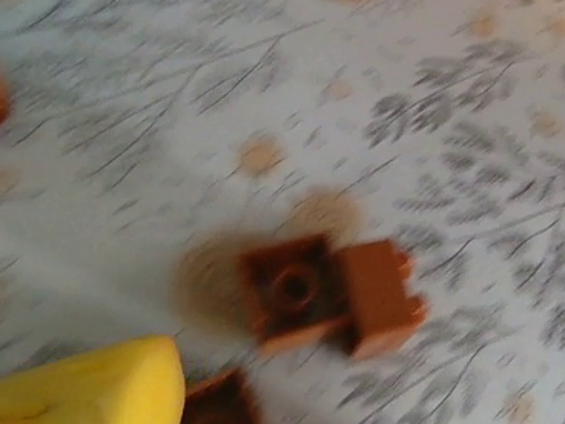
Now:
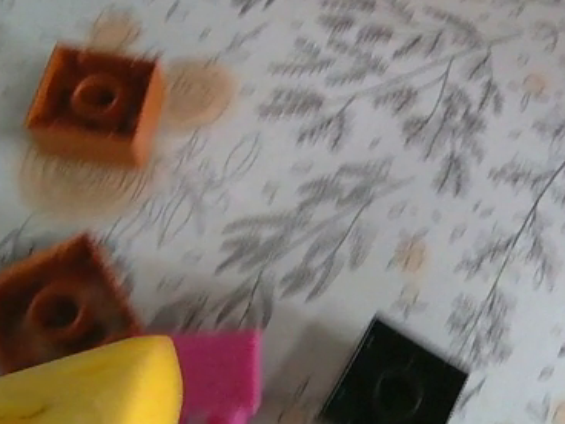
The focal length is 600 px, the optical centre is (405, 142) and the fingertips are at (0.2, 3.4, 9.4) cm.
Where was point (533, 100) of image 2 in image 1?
out of view
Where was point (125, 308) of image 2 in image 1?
out of view
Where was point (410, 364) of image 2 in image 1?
out of view
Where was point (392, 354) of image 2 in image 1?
out of view
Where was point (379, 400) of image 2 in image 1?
out of view
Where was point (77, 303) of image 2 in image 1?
out of view
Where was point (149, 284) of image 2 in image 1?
[276, 415]
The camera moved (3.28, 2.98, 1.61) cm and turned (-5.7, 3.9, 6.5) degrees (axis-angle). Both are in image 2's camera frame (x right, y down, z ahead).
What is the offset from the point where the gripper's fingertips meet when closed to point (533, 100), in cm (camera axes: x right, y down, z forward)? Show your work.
Match in image 1: out of view, so can't triangulate
Depth ≈ 25.3 cm
Right of the camera = (x - centre x) · depth / focal length = (533 - 405) · 25.3 / 600 = 5.4 cm
Down from the camera = (y - centre y) · depth / focal length = (100 - 142) · 25.3 / 600 = -1.8 cm
From the fingertips = (right, down, depth) - fingertips = (5.4, -1.8, 25.3) - (0.2, 3.4, 9.4) = (5.2, -5.2, 15.9) cm
Would the fingertips close on that exact spot? no
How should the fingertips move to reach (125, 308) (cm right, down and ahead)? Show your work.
Match in image 1: out of view, so can't triangulate
Depth ≈ 15.5 cm
Right of the camera = (x - centre x) · depth / focal length = (125 - 405) · 15.5 / 600 = -7.2 cm
Down from the camera = (y - centre y) · depth / focal length = (308 - 142) · 15.5 / 600 = 4.3 cm
From the fingertips = (right, down, depth) - fingertips = (-7.2, 4.3, 15.5) - (0.2, 3.4, 9.4) = (-7.4, 0.9, 6.1) cm
Would the fingertips close on that exact spot? no
